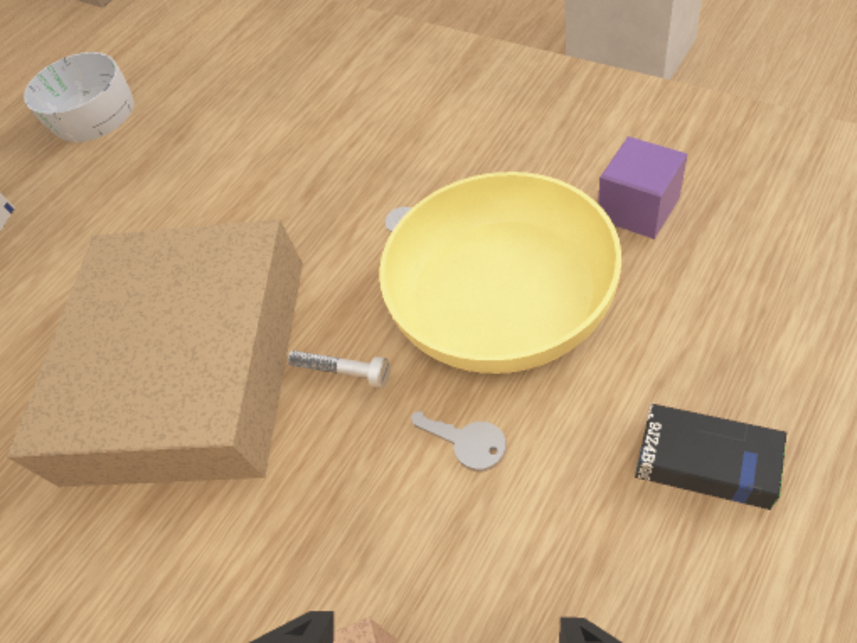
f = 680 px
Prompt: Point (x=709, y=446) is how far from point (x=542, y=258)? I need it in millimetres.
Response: 135

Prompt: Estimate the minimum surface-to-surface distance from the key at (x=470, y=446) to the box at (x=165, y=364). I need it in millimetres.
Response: 68

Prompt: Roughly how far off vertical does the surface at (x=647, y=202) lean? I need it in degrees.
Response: 1

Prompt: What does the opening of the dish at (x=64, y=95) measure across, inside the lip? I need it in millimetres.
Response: 62

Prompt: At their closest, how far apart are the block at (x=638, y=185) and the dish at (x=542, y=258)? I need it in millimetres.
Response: 11

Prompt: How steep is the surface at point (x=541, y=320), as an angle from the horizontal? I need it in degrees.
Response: 0

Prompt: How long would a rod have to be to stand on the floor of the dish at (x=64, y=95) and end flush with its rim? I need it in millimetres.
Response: 24

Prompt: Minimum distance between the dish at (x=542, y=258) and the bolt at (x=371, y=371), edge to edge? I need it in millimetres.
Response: 15

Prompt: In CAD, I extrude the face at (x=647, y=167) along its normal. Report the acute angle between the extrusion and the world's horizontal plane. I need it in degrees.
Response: 90

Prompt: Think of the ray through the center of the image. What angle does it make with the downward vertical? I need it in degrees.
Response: 37

